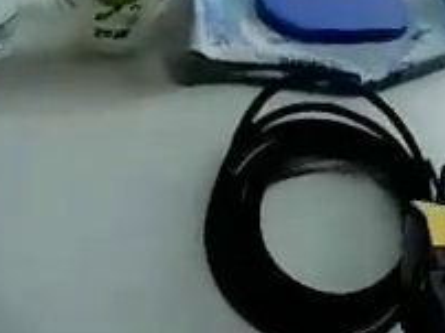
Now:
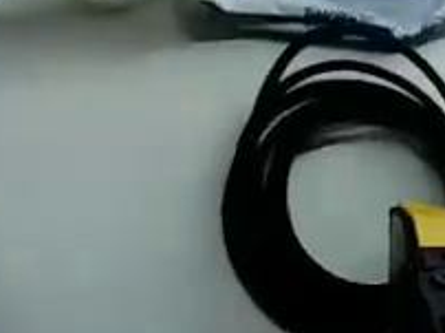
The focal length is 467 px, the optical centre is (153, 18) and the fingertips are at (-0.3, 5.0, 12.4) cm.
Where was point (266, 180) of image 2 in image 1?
[242, 206]
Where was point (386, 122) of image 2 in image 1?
[350, 156]
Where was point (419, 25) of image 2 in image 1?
[386, 70]
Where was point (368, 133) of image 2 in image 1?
[333, 166]
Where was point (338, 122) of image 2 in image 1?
[305, 156]
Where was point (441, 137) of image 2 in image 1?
[400, 169]
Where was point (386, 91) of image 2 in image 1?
[351, 129]
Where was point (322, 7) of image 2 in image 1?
[296, 56]
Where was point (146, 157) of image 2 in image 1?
[139, 185]
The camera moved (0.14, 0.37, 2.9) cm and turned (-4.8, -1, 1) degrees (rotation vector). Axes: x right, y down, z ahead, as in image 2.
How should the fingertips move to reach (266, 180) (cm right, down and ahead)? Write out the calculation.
Same point in image 1: (242, 206)
Lens distortion: too large to triangulate
Estimated depth ≈ 14.4 cm
Right of the camera ≈ 3.7 cm
Down from the camera ≈ 5.3 cm
Offset = (right, down, depth) − fingertips = (3.7, 5.3, 14.4) − (-0.3, 5.0, 12.4) = (4.0, 0.3, 2.0) cm
Between the fingers? no
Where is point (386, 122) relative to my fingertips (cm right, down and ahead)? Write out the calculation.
Same point in image 1: (350, 156)
Lens distortion: too large to triangulate
Estimated depth ≈ 16.4 cm
Right of the camera ≈ 9.1 cm
Down from the camera ≈ 4.1 cm
Offset = (right, down, depth) − fingertips = (9.1, 4.1, 16.4) − (-0.3, 5.0, 12.4) = (9.4, -0.9, 4.0) cm
Between the fingers? no
